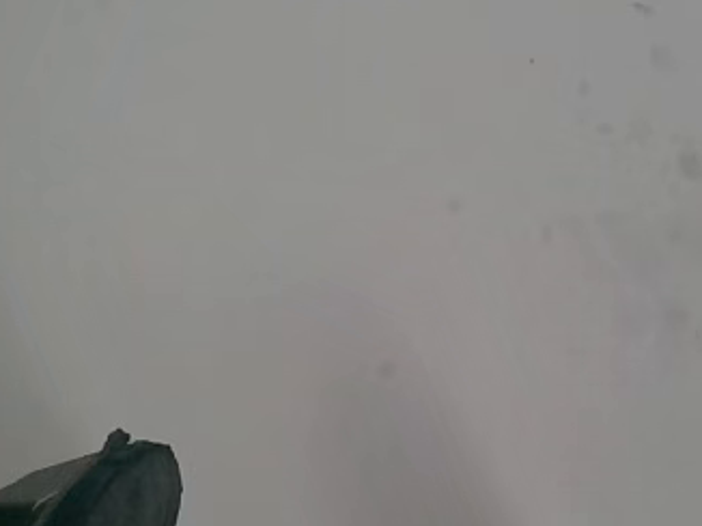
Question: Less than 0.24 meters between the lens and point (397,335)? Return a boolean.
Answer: true

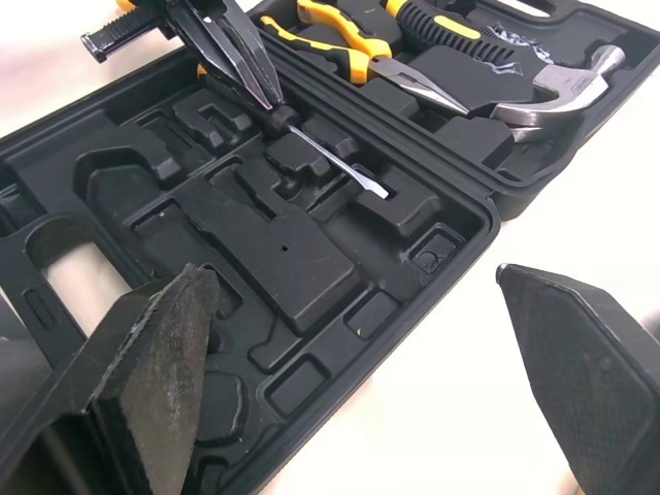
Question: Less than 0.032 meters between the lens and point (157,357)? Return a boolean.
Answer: false

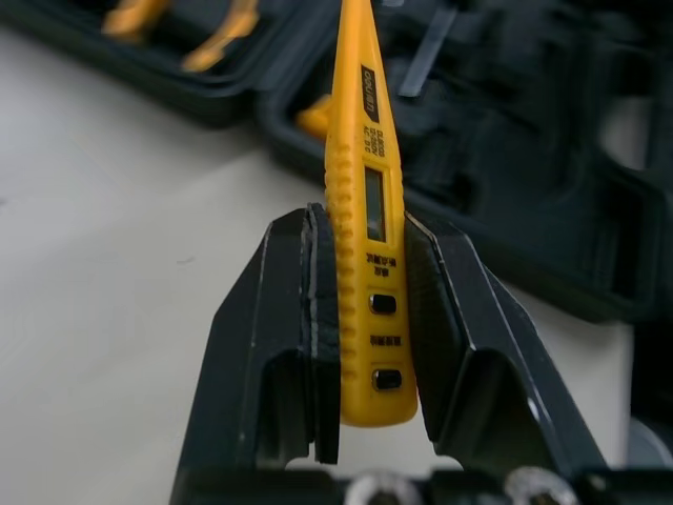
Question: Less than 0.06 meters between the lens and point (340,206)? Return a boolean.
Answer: false

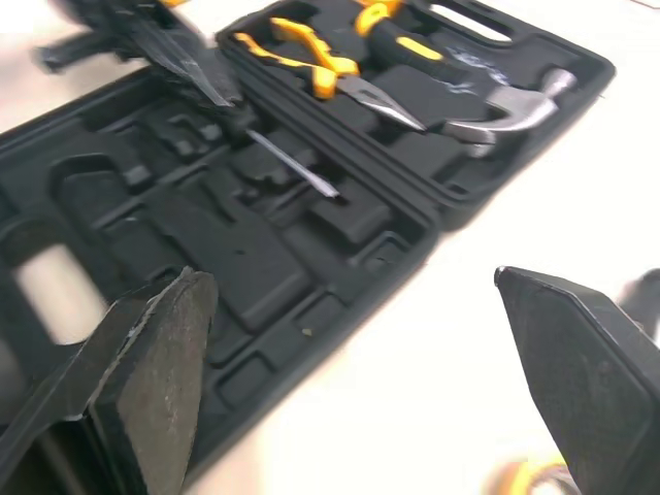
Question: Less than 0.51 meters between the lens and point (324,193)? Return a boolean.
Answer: true

